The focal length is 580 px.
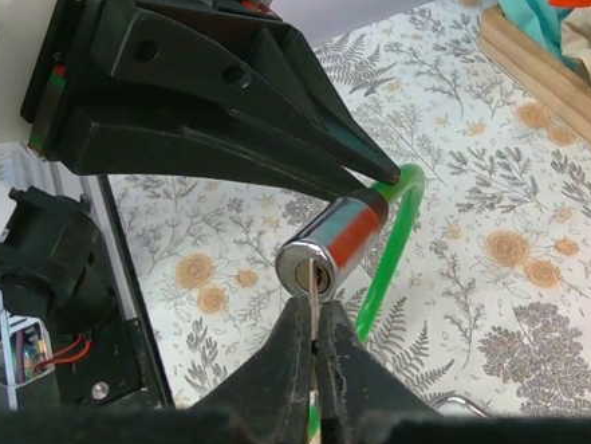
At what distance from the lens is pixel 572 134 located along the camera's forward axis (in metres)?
0.607

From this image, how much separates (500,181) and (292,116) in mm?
431

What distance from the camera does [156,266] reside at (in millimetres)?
588

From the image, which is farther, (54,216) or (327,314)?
(54,216)

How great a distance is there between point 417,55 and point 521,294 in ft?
1.132

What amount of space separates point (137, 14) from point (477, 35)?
620 millimetres

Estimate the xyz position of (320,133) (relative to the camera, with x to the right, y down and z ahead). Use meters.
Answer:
(0.010, -0.033, 0.216)

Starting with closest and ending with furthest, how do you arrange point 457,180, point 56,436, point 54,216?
point 56,436
point 54,216
point 457,180

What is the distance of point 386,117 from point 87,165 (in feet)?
1.686

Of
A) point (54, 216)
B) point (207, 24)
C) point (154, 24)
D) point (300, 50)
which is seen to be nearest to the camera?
point (154, 24)

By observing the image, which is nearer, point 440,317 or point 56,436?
point 56,436

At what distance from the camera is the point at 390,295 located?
0.530m

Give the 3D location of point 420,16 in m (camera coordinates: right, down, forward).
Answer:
(0.164, -0.269, 0.762)

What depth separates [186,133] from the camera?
202mm

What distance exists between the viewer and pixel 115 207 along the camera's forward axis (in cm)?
64.7

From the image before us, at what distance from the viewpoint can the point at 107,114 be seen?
0.187 metres

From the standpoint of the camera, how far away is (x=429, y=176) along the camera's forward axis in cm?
60.4

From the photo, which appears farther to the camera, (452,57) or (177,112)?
(452,57)

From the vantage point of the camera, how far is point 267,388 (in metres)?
0.088

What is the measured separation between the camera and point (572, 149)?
59.6 centimetres

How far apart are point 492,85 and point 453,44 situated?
0.285 ft

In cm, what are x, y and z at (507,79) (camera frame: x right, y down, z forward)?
(24.8, -16.6, 67.1)

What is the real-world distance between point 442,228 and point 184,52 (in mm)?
427
